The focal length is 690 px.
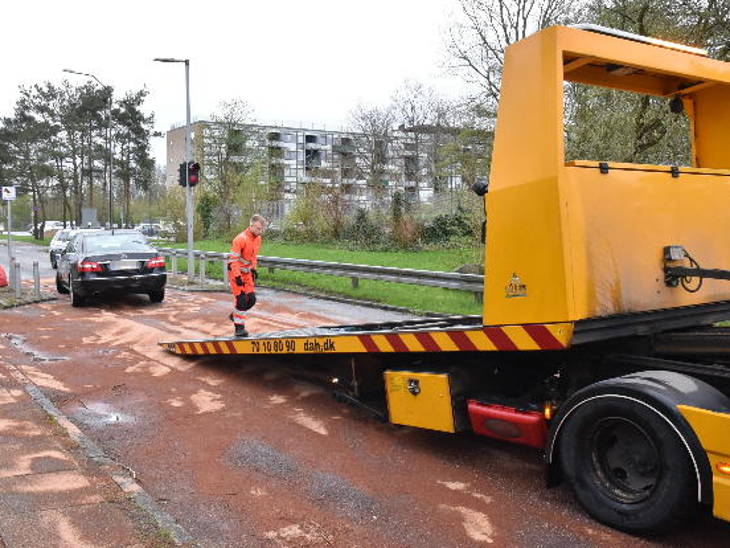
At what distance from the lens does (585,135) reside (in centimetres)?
1380

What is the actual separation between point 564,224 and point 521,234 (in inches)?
12.5

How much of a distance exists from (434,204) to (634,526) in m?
28.0

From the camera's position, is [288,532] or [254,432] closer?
[288,532]

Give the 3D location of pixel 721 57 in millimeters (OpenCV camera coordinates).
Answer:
(8372, -5091, 17110)

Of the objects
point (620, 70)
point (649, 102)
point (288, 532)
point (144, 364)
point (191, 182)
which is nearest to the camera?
point (288, 532)

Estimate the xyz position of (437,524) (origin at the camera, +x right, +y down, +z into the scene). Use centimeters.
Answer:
(41, 145, 403)

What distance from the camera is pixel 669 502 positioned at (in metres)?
3.63

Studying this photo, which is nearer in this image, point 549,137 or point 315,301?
point 549,137

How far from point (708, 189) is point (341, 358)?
127 inches

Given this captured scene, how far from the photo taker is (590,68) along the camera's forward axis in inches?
192

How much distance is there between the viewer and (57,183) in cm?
5361

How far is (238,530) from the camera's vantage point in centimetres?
391

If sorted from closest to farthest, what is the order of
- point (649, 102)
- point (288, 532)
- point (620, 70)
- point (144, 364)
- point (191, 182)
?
point (288, 532), point (620, 70), point (144, 364), point (649, 102), point (191, 182)

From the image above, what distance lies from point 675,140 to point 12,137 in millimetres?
52178

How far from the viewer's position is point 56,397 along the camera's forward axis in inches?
267

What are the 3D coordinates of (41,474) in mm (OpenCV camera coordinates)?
(-2168, 1344, 4493)

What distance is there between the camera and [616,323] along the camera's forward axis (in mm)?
4231

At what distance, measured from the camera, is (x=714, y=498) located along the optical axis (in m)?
3.45

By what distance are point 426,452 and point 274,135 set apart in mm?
55165

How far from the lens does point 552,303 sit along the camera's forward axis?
417 cm

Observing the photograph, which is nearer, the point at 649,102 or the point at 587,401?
the point at 587,401

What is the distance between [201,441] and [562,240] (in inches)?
127
